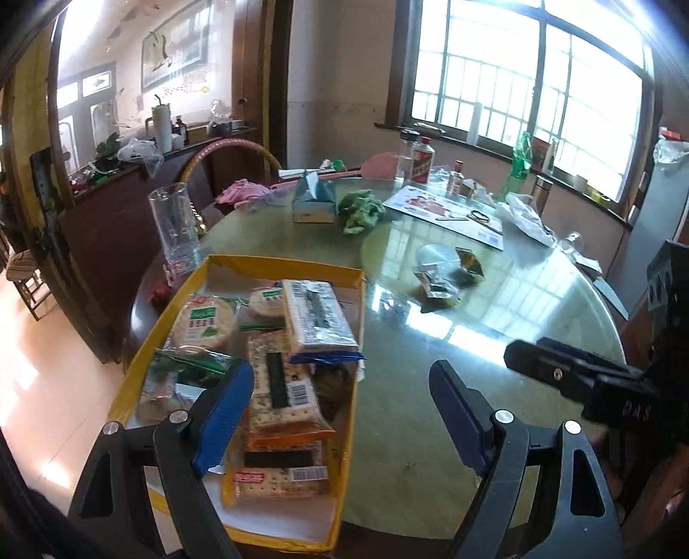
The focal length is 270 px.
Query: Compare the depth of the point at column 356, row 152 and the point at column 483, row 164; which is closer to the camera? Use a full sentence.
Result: In the depth comparison of the point at column 356, row 152 and the point at column 483, row 164, the closer one is the point at column 483, row 164.
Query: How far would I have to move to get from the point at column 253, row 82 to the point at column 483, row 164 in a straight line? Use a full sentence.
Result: The distance from the point at column 253, row 82 to the point at column 483, row 164 is 1520 mm.
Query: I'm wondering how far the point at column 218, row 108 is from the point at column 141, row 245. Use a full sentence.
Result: The point at column 141, row 245 and the point at column 218, row 108 are 855 mm apart.
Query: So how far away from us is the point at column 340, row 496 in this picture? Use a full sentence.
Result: The estimated depth of the point at column 340, row 496 from the camera is 150 mm.
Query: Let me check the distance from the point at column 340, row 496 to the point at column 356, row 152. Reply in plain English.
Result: Straight-line distance, the point at column 340, row 496 to the point at column 356, row 152: 1912 mm.
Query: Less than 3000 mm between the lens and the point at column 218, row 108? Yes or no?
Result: Yes.
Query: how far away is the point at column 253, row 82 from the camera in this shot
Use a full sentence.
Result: As far as I can tell, the point at column 253, row 82 is 1206 mm from the camera.
